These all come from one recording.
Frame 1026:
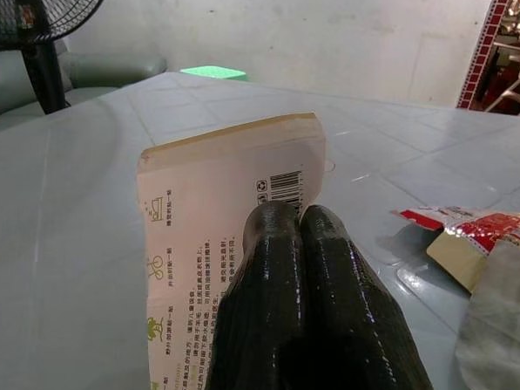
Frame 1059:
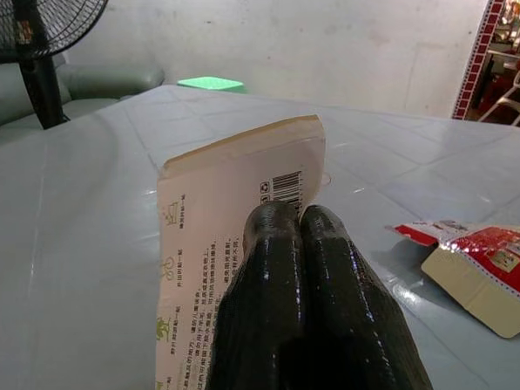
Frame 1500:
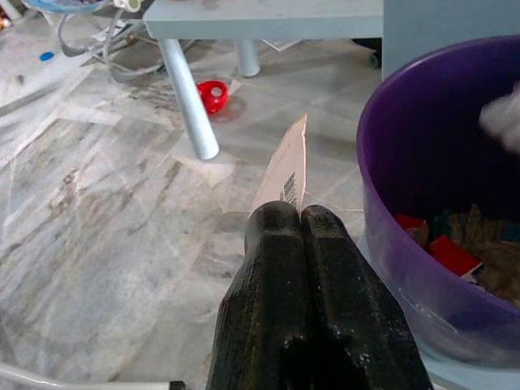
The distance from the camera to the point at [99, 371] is eighty-three centimetres.
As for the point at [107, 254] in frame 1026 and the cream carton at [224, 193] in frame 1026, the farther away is the point at [107, 254] in frame 1026.
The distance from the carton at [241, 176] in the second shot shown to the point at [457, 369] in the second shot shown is seventeen centimetres.
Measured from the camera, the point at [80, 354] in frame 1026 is eighteen centimetres away.
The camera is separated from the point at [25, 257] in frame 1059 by twenty-six centimetres.
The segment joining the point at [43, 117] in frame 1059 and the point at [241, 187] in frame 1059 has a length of eighty-three centimetres.
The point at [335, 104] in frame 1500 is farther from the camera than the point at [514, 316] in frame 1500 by one hundred centimetres.
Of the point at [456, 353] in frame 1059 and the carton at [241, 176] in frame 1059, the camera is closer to the carton at [241, 176] in frame 1059.
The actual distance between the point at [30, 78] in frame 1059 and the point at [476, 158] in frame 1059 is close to eighty-five centimetres.
